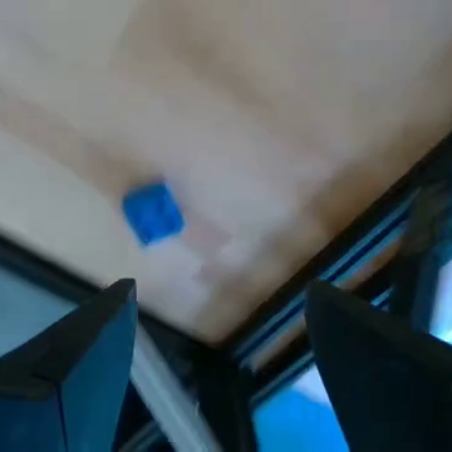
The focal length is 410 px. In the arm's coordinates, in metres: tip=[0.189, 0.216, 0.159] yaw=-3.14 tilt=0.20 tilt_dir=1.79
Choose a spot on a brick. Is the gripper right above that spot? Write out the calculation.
Brick: at (152, 212)
Going straight down, the gripper lands at: (189, 107)
Gap right in the picture: about -0.025 m
Gap up in the picture: about -0.067 m
Picture right, in the arm's axes = (cos(yaw), sin(yaw)) = (cos(-3.14), sin(-3.14)) = (-1.000, -0.002)
Picture up, in the arm's axes = (-sin(yaw), cos(yaw)) = (0.002, -1.000)
Move = gap right * picture right + gap up * picture up = -0.025 * (-1.000, -0.002) + (-0.067) * (0.002, -1.000) = (0.025, 0.067) m
New position = tip + move = (0.189, 0.216) + (0.025, 0.067) = (0.214, 0.283) m
Distance to move = sqrt(0.025^2 + 0.067^2) = 0.072 m
Lined up (within 0.02 m)? 0.072 >= 0.02, so no
